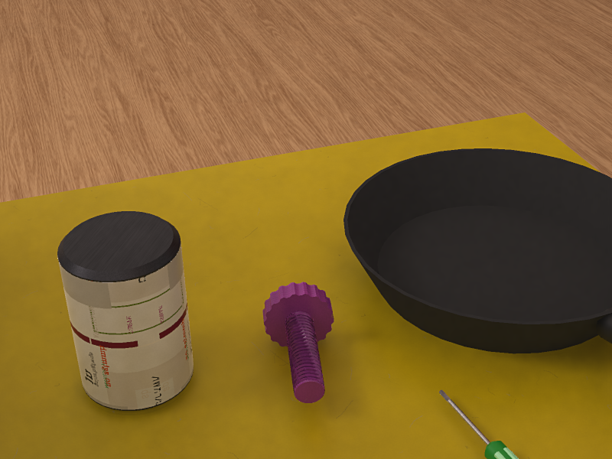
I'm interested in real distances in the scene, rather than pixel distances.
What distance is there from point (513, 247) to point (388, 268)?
0.106 meters

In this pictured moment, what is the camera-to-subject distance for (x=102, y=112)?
2350 millimetres

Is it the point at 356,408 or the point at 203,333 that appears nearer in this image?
the point at 356,408

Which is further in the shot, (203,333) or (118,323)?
(203,333)

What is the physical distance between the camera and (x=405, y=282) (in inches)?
27.18

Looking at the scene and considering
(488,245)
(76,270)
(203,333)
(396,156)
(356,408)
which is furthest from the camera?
(396,156)

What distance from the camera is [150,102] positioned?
2398 mm

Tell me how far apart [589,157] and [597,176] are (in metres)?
1.443

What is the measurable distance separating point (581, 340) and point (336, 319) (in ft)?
0.561

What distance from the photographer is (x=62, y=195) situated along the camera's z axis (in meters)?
0.813

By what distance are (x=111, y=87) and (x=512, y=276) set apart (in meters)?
1.961

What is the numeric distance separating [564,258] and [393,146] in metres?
0.230

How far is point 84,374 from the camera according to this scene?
22.82 inches

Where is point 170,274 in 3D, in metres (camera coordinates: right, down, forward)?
(-0.081, 0.027, 0.545)

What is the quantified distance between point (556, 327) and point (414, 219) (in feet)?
0.668

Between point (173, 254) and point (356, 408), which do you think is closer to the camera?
point (173, 254)

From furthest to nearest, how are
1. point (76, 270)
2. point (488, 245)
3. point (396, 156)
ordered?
1. point (396, 156)
2. point (488, 245)
3. point (76, 270)

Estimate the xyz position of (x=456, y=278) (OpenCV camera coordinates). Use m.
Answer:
(0.115, 0.037, 0.695)

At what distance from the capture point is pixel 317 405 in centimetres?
58.7

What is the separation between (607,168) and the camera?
207.5 cm

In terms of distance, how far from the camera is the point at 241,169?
84.9 cm

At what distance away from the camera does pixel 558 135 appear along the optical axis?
7.263 ft

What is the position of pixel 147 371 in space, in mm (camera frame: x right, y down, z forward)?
(-98, 88, 564)
